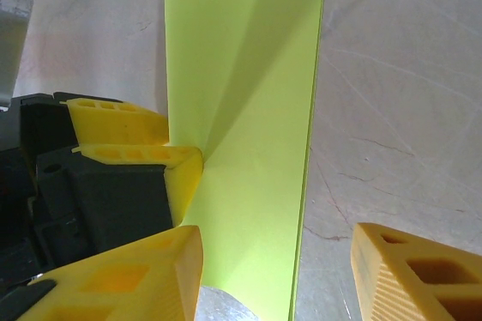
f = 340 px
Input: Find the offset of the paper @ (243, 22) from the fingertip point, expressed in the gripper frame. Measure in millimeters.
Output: Left: 15mm, then up: 41mm, then forward: 98mm
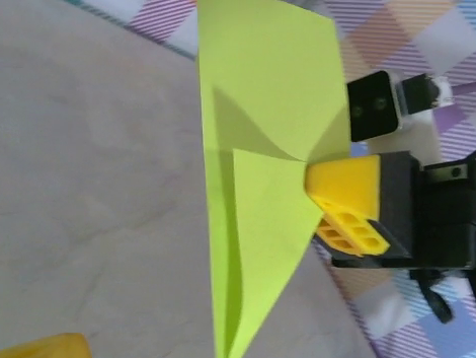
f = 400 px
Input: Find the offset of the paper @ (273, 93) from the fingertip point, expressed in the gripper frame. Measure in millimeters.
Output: Left: 4mm, then up: 35mm, then forward: 131mm
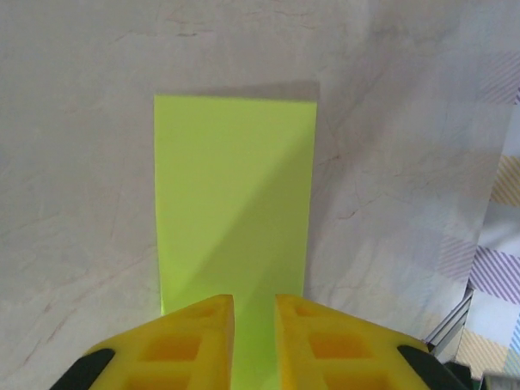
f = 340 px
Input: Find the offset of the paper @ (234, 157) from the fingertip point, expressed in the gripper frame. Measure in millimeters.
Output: Left: 8mm, then up: 15mm, then forward: 79mm
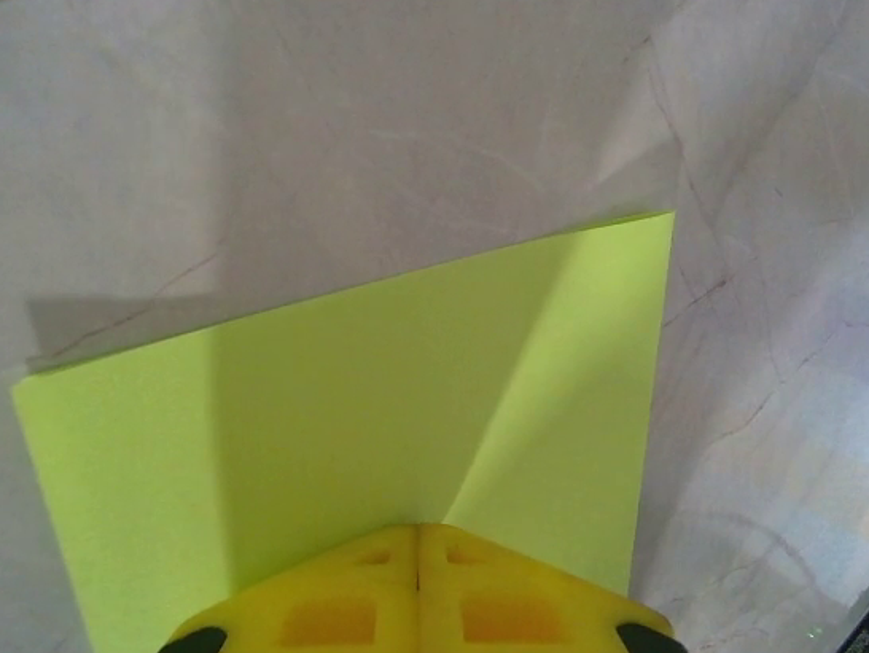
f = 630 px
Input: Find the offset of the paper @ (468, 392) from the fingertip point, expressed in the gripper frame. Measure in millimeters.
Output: Right: 7mm, then up: 24mm, then forward: 7mm
